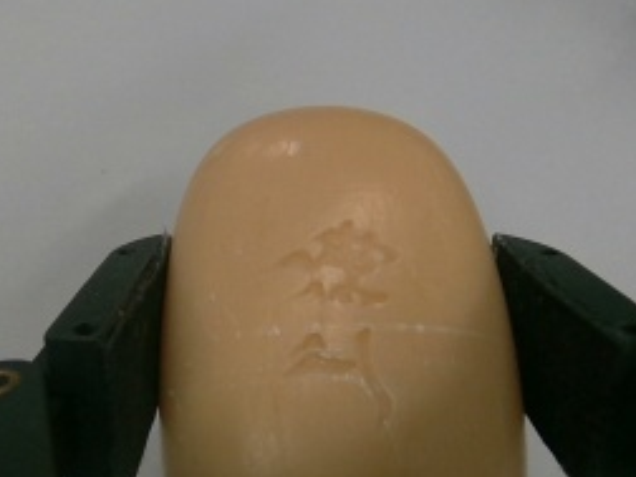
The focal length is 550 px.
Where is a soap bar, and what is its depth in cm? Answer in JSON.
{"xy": [341, 397], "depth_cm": 7.2}
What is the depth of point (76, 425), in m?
0.069
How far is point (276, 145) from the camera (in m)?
0.091
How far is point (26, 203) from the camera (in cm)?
16.9
